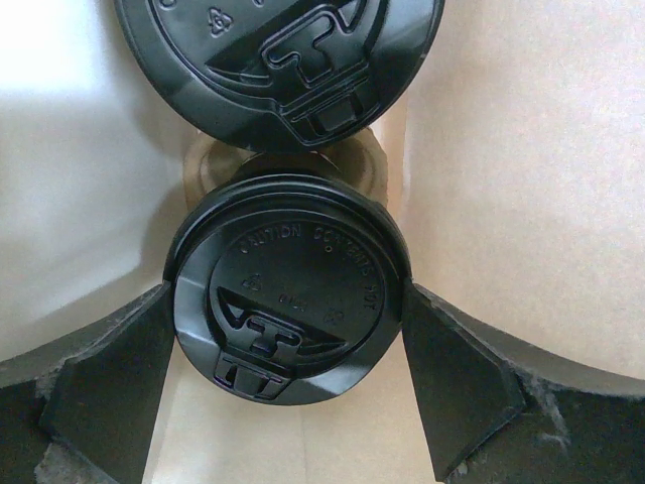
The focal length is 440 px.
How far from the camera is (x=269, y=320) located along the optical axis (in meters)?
0.15

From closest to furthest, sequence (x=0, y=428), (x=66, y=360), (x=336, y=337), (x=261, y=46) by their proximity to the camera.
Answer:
1. (x=0, y=428)
2. (x=66, y=360)
3. (x=261, y=46)
4. (x=336, y=337)

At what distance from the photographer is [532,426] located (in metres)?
0.07

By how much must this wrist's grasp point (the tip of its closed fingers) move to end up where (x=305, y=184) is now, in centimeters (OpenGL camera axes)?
(0.7, 3.5, 1.4)

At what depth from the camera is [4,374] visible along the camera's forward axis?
71mm

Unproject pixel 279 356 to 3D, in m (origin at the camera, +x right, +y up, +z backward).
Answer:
(-0.015, -0.040, -0.151)

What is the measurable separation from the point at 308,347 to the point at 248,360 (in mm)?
22

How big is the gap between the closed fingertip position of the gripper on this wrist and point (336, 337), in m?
0.02

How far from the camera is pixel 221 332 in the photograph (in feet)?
0.48

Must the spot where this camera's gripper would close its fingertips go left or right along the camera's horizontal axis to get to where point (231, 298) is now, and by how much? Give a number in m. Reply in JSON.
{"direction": "left", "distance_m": 0.018}

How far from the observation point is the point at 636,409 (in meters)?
0.05

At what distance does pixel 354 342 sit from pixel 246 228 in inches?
2.18

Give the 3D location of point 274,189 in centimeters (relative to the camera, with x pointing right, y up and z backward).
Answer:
(-1.5, 1.6, -13.5)

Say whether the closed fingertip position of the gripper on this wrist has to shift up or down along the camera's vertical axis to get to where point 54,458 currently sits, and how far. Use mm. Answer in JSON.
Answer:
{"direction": "down", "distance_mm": 19}

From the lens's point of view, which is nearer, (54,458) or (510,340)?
(54,458)

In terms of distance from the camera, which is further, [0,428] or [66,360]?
[66,360]

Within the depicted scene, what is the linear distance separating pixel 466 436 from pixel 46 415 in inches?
3.23

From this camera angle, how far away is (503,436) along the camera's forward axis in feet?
0.26

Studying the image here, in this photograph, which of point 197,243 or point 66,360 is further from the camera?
point 197,243

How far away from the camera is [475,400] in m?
0.09

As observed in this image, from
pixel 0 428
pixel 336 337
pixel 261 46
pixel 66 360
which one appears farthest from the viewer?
pixel 336 337

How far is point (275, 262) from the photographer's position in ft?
0.46

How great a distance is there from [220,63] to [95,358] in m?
0.09

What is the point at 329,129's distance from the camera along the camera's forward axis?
0.14 metres

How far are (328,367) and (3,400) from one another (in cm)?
11.0

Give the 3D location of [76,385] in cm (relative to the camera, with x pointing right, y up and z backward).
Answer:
(-4.6, -2.7, -7.7)

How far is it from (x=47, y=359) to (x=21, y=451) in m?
0.02
